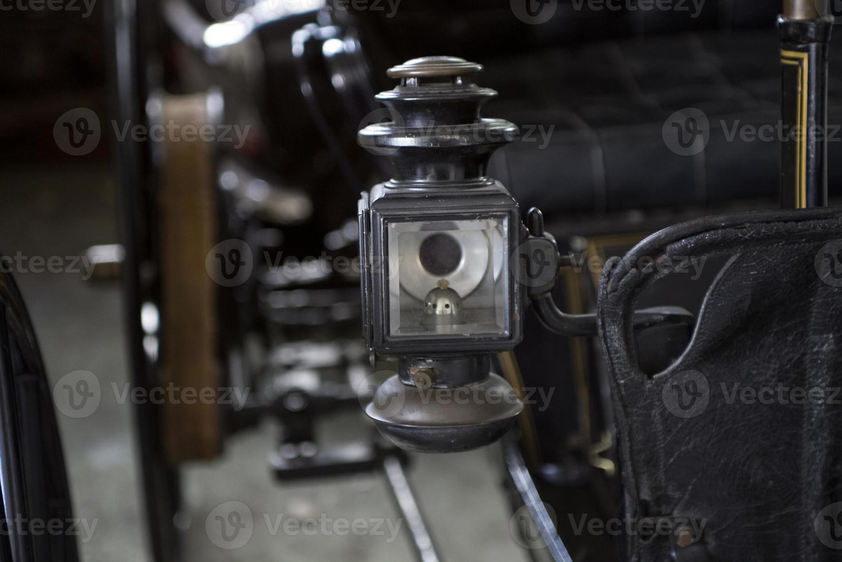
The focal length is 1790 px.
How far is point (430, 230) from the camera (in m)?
1.244
